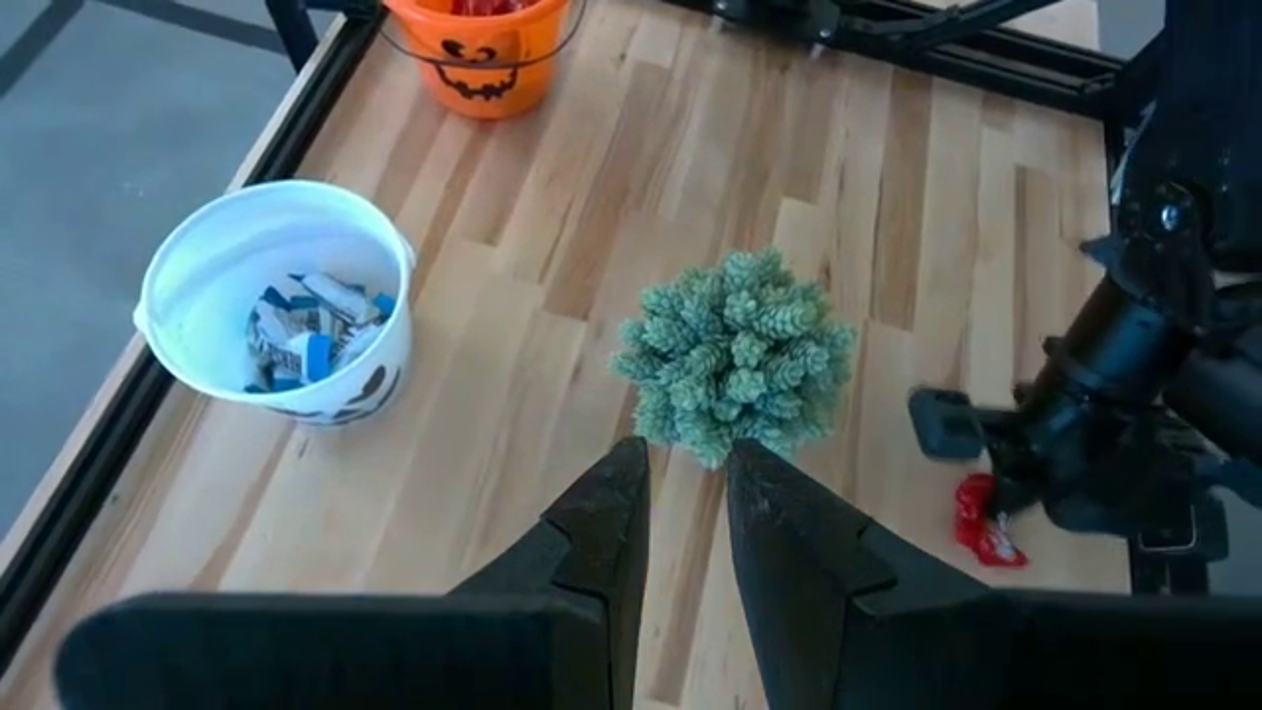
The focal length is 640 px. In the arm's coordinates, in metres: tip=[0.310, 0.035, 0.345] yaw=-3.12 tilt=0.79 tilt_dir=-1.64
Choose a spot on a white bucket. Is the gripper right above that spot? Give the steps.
White bucket: pixel (277, 296)
Where the gripper would land: (607, 611)
Gap right in the picture ≈ -0.241 m
Gap up in the picture ≈ 0.203 m
Picture right, in the arm's axes = (cos(yaw), sin(yaw)) = (cos(-3.12), sin(-3.12)) = (-1.000, -0.022)
Picture up, in the arm's axes = (-sin(yaw), cos(yaw)) = (0.022, -1.000)
Move = gap right · picture right + gap up · picture up = -0.241 · (-1.000, -0.022) + 0.203 · (0.022, -1.000) = (0.245, -0.198) m
Target = tip + move = (0.310, 0.035) + (0.245, -0.198) = (0.555, -0.163) m
Length of the move = √(0.245² + (-0.198)²) = 0.315 m
Lined up (within 0.02 m)? 0.315 ≥ 0.02, so no
